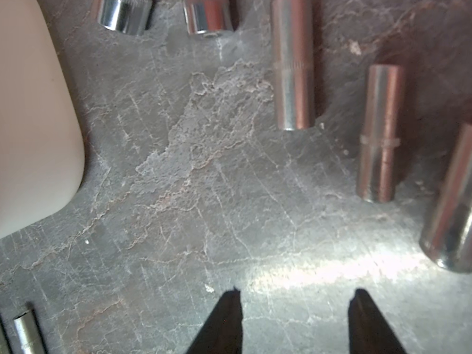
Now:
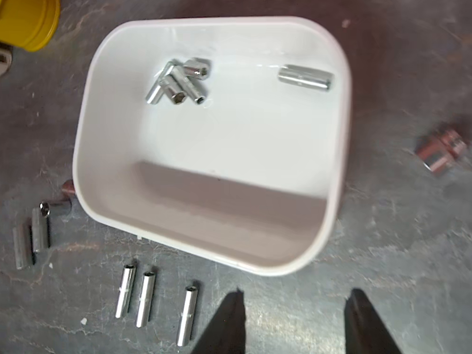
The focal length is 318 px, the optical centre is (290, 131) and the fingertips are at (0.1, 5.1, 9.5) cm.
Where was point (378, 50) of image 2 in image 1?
out of view
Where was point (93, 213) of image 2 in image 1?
out of view
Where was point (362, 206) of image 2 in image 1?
[110, 123]
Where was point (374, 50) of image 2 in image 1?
out of view
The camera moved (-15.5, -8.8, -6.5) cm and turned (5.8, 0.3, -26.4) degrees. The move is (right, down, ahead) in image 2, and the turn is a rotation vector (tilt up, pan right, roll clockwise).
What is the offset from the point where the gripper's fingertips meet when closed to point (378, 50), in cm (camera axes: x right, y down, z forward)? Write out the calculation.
Same point in image 1: out of view, so can't triangulate
Depth ≈ 26.0 cm
Right of the camera ≈ 7.2 cm
Down from the camera ≈ -6.1 cm
From the fingertips = (right, down, depth) - fingertips = (7.2, -6.1, 26.0) - (0.1, 5.1, 9.5) = (7.1, -11.2, 16.5) cm
If I closed now, would that point be between the fingertips? no
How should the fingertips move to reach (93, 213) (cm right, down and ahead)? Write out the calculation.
Same point in image 1: out of view, so can't triangulate
Depth ≈ 27.0 cm
Right of the camera ≈ -16.7 cm
Down from the camera ≈ 6.5 cm
From the fingertips = (right, down, depth) - fingertips = (-16.7, 6.5, 27.0) - (0.1, 5.1, 9.5) = (-16.8, 1.4, 17.5) cm
If I closed now, would that point be between the fingertips? no
